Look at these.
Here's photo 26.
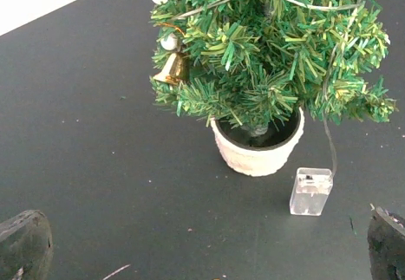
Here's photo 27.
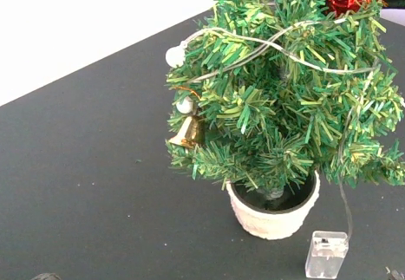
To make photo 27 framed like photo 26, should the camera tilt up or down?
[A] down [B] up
[A] down
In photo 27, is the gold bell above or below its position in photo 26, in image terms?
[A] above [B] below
[B] below
